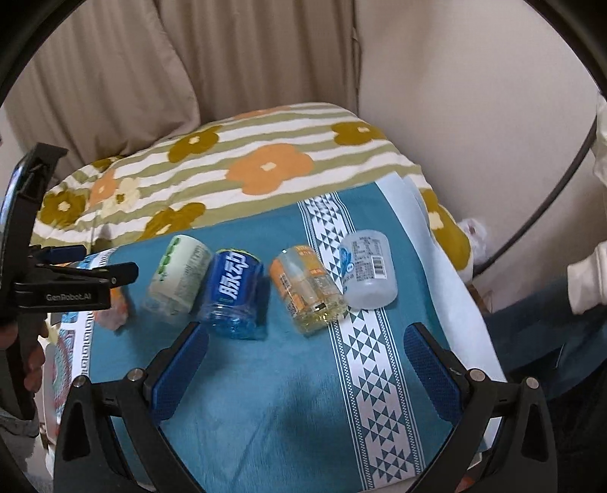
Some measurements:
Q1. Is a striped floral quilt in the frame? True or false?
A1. True.

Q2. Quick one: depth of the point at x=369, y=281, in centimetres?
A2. Roughly 22.3 centimeters.

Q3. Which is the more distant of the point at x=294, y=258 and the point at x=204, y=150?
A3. The point at x=204, y=150.

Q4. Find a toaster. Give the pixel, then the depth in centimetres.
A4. I can't answer that: there isn't a toaster in the photo.

